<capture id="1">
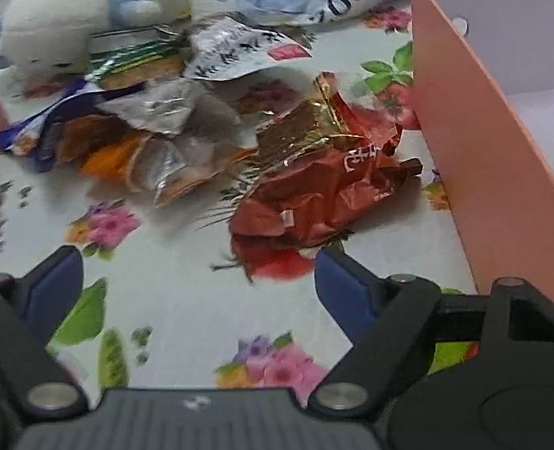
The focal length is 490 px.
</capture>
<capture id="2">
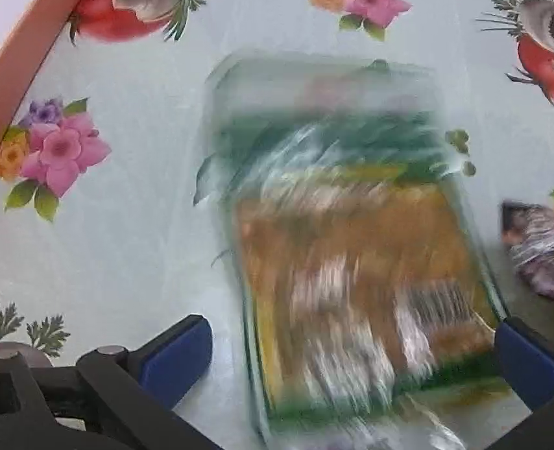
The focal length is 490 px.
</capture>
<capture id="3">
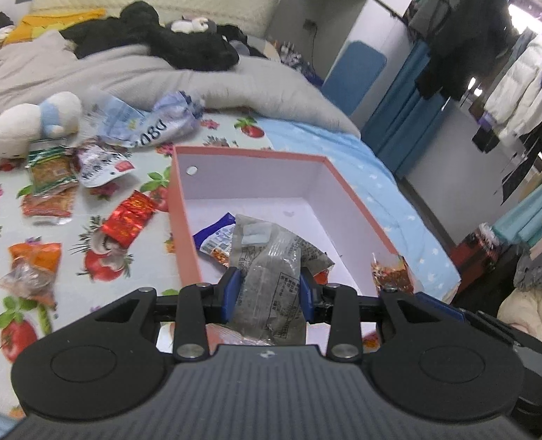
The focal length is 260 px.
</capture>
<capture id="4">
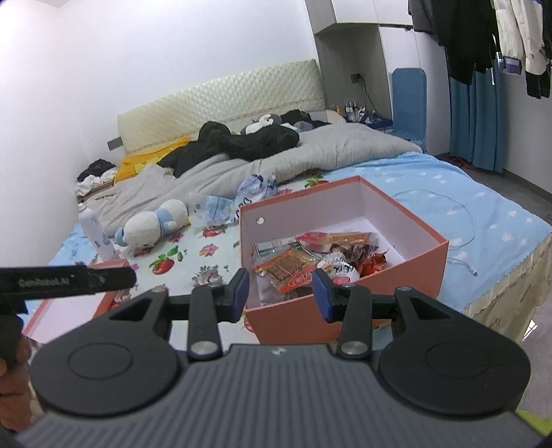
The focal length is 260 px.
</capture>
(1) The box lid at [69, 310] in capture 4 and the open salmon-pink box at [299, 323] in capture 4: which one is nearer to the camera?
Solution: the open salmon-pink box
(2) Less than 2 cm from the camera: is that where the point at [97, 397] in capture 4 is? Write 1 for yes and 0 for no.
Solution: 0
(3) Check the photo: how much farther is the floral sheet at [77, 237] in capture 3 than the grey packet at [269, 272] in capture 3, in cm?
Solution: 18.5 cm
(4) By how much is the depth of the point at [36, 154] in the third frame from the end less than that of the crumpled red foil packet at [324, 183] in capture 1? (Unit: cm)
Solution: 12.3 cm
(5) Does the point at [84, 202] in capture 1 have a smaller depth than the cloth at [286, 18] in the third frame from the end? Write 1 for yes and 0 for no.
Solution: 0
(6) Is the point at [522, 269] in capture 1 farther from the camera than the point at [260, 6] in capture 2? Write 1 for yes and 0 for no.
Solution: 0
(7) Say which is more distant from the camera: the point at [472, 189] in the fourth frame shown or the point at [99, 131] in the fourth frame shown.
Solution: the point at [99, 131] in the fourth frame shown
